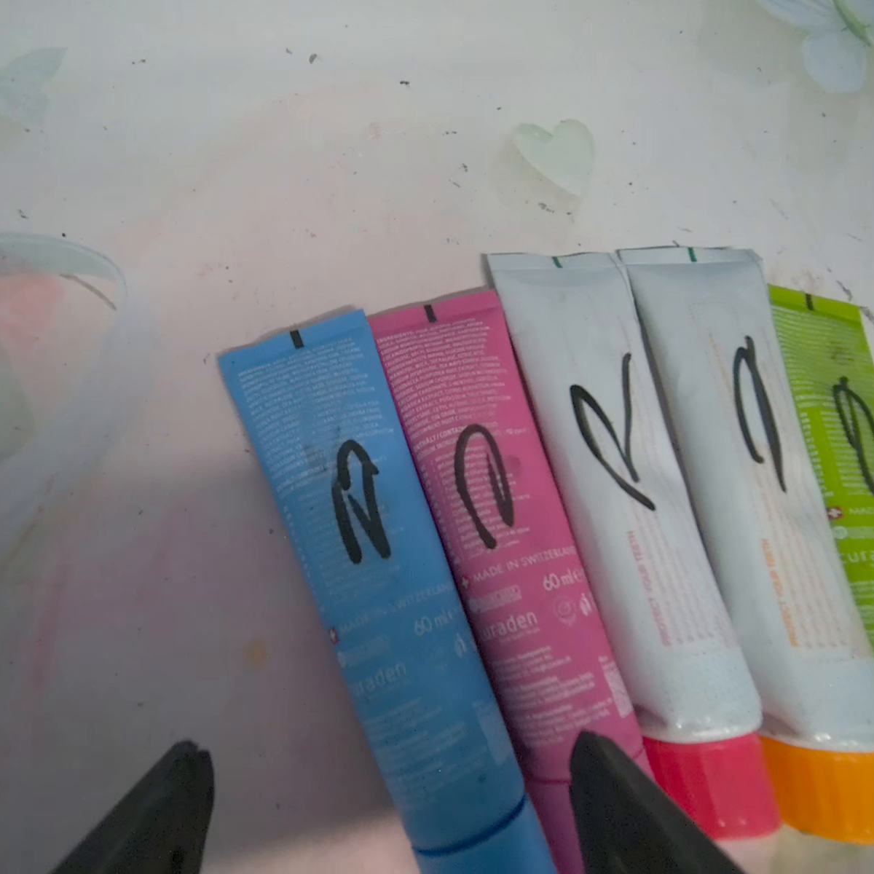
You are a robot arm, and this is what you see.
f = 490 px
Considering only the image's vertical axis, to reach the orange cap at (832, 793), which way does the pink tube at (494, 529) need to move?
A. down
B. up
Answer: A
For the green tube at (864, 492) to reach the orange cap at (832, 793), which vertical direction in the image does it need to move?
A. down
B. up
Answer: A
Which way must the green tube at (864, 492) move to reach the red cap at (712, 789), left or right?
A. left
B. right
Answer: A
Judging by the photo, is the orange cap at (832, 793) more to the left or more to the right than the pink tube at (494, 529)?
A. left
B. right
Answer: B
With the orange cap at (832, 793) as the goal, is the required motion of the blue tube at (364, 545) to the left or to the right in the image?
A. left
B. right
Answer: B
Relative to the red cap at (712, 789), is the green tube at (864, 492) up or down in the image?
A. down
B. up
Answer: B
